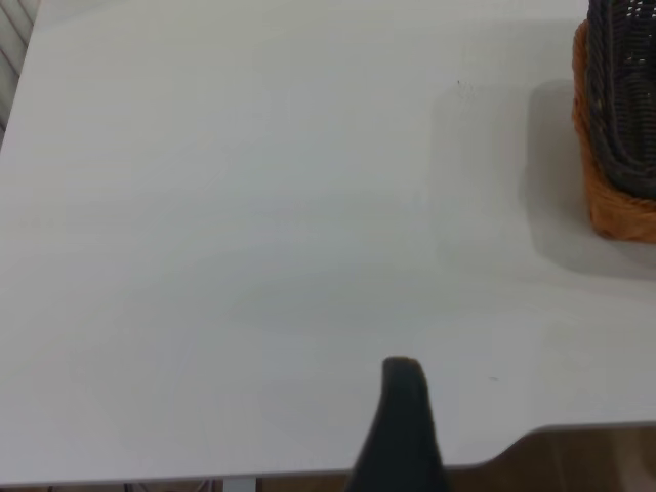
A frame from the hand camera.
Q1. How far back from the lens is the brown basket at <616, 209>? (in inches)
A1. 17.6 in

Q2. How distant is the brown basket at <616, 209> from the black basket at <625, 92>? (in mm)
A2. 154 mm

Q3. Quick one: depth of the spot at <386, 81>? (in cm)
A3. 60.8 cm

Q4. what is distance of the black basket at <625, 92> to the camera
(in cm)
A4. 54.5 cm

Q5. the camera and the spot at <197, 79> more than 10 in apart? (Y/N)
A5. Y

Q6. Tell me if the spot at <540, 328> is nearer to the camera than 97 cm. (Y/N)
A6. Y

